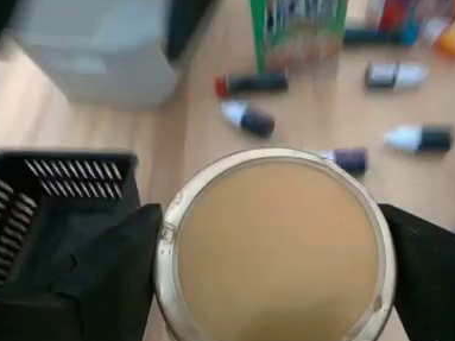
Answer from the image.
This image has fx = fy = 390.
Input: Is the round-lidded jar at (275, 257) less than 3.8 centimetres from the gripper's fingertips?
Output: Yes.
